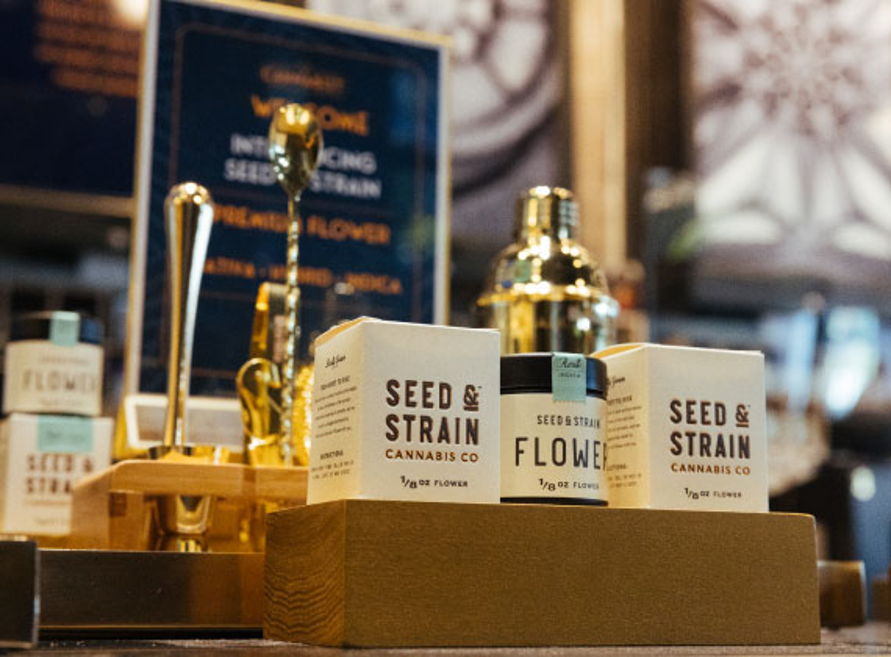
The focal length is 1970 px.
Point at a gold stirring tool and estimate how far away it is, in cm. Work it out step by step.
Location: (291, 179)
Endpoints: (288, 463), (294, 104)
Size in pixels = sqrt((294 - 288)^2 + (463 - 104)^2) = 359 px
True size ≈ 20.9 cm
Distance = focal length * true size / size in pixels = 1970 * 20.9 / 359 = 114.7 cm
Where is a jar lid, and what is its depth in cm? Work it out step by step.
Location: (544, 371)
Endpoints: (502, 369), (605, 376)
Size in pixels = sqrt((605 - 502)^2 + (376 - 369)^2) = 103 px
True size ≈ 5.2 cm
Distance = focal length * true size / size in pixels = 1970 * 5.2 / 103 = 99.5 cm
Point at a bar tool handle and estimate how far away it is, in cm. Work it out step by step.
Location: (183, 293)
Endpoints: (174, 446), (189, 183)
Size in pixels = sqrt((189 - 174)^2 + (446 - 183)^2) = 263 px
True size ≈ 15.1 cm
Distance = focal length * true size / size in pixels = 1970 * 15.1 / 263 = 113.1 cm
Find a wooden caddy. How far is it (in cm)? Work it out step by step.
Location: (535, 574)
Endpoints: (268, 574), (816, 579)
Size in pixels = sqrt((816 - 268)^2 + (579 - 574)^2) = 548 px
True size ≈ 26.5 cm
Distance = focal length * true size / size in pixels = 1970 * 26.5 / 548 = 95.3 cm
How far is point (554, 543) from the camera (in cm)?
95.0
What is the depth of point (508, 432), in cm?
98.0
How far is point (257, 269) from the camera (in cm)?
133.7
